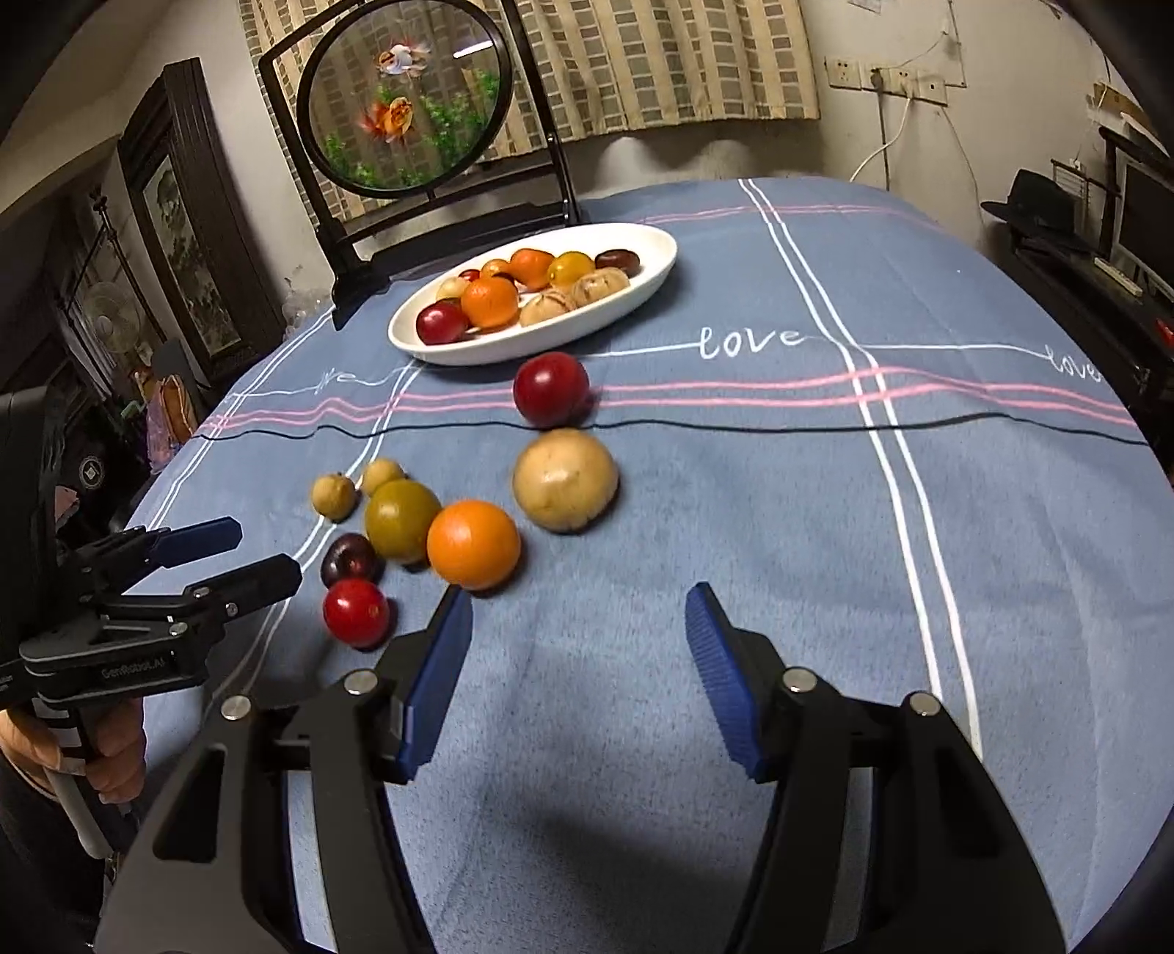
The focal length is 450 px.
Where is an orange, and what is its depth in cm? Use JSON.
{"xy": [475, 544], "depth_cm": 16.7}
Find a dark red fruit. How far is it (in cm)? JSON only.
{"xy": [552, 385], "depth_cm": 22.9}
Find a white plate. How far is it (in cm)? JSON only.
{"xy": [650, 243], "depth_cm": 36.0}
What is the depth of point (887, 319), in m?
0.230
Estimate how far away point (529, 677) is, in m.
0.149
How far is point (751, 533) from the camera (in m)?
0.168
